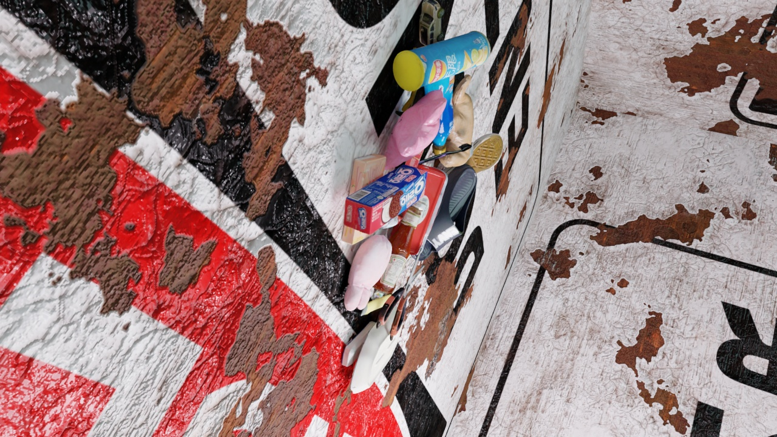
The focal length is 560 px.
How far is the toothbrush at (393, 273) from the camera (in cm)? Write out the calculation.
Opposite edges: (400, 255), (377, 297)
Physical size across the line of sight ≈ 11.3 cm
Apparent size = √((400 − 377)² + (297 − 255)²) = 48 px
Distance = focal length × physical size / apparent size = 560 × 11.3 / 48 = 131.8 cm
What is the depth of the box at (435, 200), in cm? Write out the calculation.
Opposite edges: (427, 165), (417, 254)
Physical size across the line of sight ≈ 20.2 cm
Apparent size = √((427 − 417)² + (254 − 165)²) = 90 px
Distance = focal length × physical size / apparent size = 560 × 20.2 / 90 = 125.7 cm
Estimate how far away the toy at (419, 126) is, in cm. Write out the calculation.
Opposite edges: (445, 99), (385, 173)
Physical size across the line of sight ≈ 17.9 cm
Apparent size = √((445 − 385)² + (173 − 99)²) = 95 px
Distance = focal length × physical size / apparent size = 560 × 17.9 / 95 = 105.5 cm
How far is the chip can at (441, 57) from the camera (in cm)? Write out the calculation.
Opposite edges: (393, 75), (490, 47)
Physical size across the line of sight ≈ 18.8 cm
Apparent size = √((490 − 393)² + (75 − 47)²) = 101 px
Distance = focal length × physical size / apparent size = 560 × 18.8 / 101 = 104.2 cm
